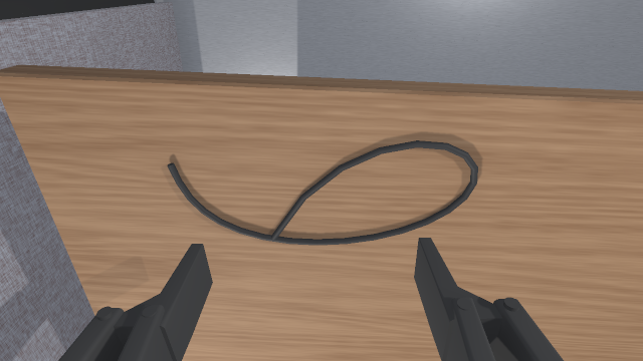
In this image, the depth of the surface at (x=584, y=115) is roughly 23.6 centimeters.
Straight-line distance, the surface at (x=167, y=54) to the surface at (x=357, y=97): 71.1 centimeters.
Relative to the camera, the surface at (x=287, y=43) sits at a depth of 83.8 centimeters.
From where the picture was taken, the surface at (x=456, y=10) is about 78.6 centimeters away.
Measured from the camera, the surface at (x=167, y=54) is 79.4 centimeters away.
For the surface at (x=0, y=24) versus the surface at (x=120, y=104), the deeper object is the surface at (x=0, y=24).
